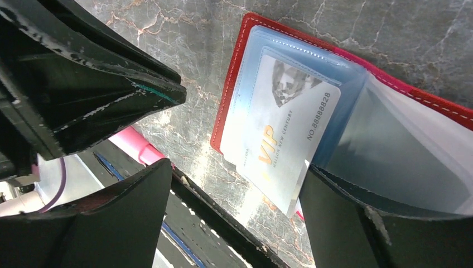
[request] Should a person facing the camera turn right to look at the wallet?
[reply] no
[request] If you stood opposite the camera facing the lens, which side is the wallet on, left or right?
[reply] left
